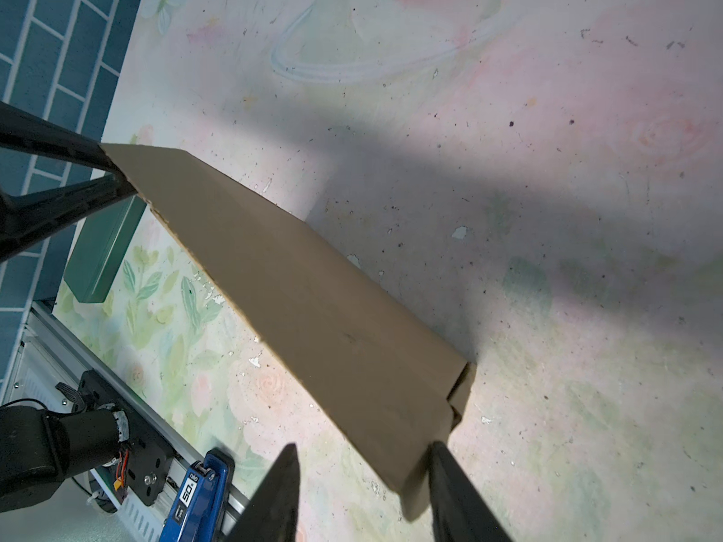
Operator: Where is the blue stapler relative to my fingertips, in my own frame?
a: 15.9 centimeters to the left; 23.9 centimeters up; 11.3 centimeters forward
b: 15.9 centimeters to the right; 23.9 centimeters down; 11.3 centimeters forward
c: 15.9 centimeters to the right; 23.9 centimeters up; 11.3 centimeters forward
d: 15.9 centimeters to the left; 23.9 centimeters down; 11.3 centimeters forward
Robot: d
